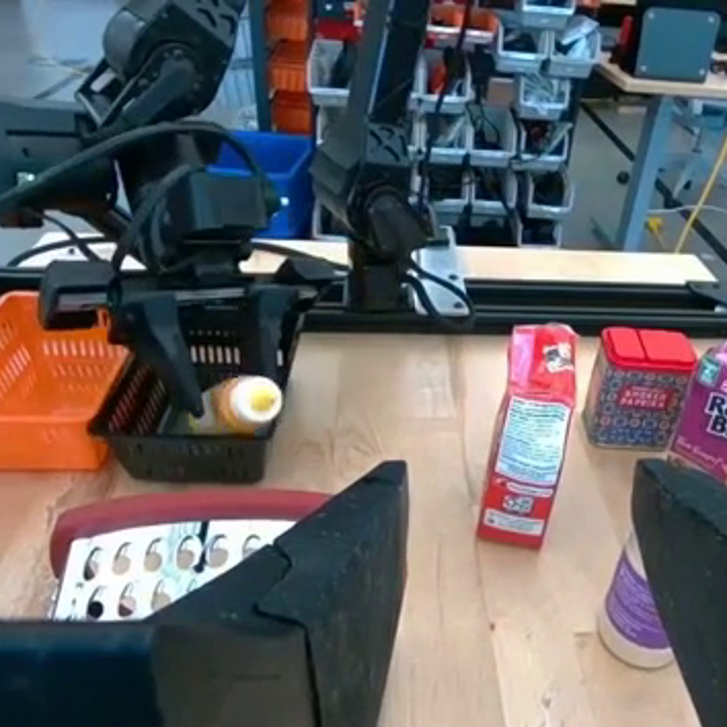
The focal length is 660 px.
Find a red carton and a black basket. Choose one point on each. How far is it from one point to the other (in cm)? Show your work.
Red carton: at (530, 432), depth ~ 37.3 cm
Black basket: at (167, 454), depth ~ 42.4 cm
Difference across the image ~ 22.8 cm
Depth difference = 42.4 - 37.3 = 5.1 cm
Distance = sqrt(difference across the image**2 + depth difference**2) = sqrt(22.8**2 + 5.1**2) = 23.4 cm
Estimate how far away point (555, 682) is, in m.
0.362
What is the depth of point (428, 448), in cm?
50.4
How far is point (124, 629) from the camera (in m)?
0.035
